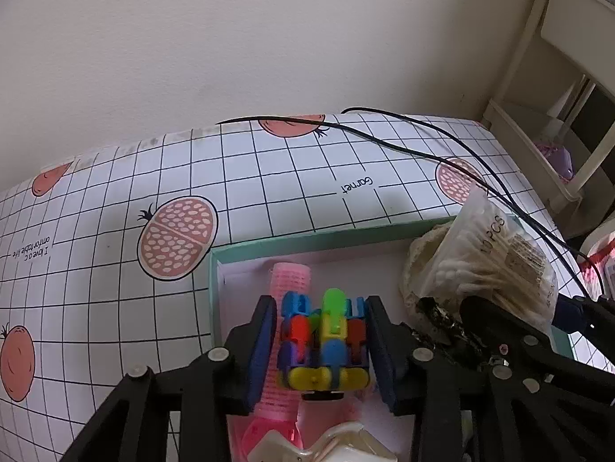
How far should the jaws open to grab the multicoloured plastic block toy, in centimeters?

3 cm.

